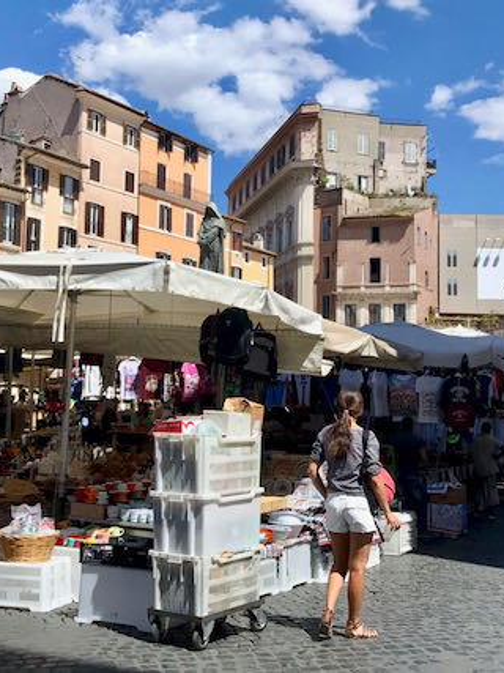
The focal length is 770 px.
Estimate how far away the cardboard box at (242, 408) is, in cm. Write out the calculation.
Edge pixels: (224, 399), (263, 424)
Physical size ≈ 35.7 cm
Size in pixels = √((263 − 224)² + (424 − 399)²) = 46 px
Depth = focal length × physical size ÷ size in pixels = 770 × 35.7 ÷ 46 = 597.6 cm
